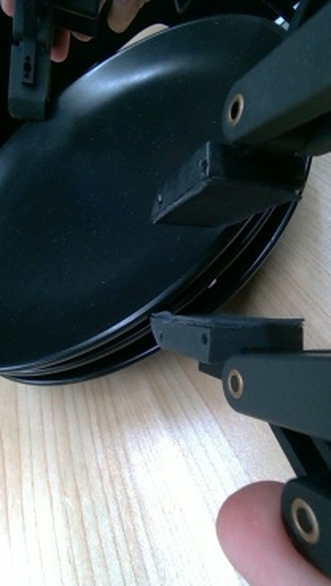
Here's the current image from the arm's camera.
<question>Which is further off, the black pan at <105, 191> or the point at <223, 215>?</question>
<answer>The black pan at <105, 191> sits farther back.</answer>
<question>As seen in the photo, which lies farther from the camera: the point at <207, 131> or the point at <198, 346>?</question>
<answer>I think the point at <207, 131>.</answer>
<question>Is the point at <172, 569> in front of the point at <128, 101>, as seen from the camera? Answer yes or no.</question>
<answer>Yes</answer>
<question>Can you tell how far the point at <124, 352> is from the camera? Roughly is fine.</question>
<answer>Maybe 5 inches.</answer>
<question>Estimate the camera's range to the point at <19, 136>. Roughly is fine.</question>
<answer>9 inches from the camera.</answer>
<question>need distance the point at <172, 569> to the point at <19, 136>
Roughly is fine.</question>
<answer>Approximately 10 inches.</answer>
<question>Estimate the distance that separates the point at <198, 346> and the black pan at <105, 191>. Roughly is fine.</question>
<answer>roughly 6 inches</answer>
